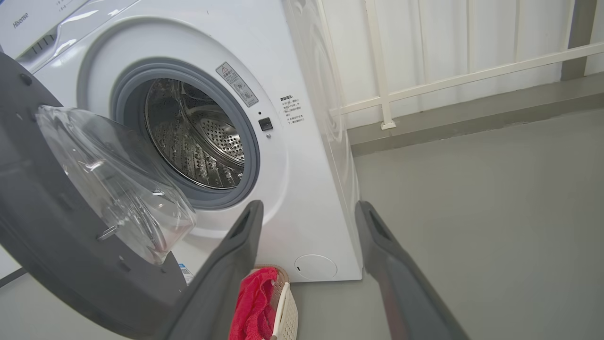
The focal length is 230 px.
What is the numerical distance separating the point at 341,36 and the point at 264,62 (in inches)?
27.51

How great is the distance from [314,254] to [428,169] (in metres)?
0.570

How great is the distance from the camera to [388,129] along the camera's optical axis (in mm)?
1015

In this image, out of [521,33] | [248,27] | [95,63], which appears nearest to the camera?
[248,27]

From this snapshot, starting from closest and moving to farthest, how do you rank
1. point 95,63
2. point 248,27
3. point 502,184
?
point 248,27, point 95,63, point 502,184

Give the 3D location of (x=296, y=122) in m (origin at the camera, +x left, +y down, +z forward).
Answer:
(0.010, -0.074, 0.376)

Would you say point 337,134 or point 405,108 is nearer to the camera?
point 337,134

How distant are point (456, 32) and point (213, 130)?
3.135 feet

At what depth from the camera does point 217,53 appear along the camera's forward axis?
360 millimetres

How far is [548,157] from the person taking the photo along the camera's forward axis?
686mm

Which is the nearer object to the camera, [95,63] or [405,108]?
[95,63]

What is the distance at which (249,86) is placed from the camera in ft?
1.240

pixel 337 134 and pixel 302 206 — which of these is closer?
pixel 302 206

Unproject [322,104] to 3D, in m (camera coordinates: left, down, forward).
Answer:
(-0.038, -0.118, 0.432)

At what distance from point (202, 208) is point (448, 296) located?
559 millimetres

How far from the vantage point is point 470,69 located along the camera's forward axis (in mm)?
912

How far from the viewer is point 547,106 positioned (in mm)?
817

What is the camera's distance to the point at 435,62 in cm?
92.1

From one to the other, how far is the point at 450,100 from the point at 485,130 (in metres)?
0.191

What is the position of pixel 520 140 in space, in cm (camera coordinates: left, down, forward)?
(-77.4, -9.8, 80.4)

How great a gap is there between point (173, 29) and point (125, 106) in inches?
7.69

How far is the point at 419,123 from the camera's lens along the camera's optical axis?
982 mm

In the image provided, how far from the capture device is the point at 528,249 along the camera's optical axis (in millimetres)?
480
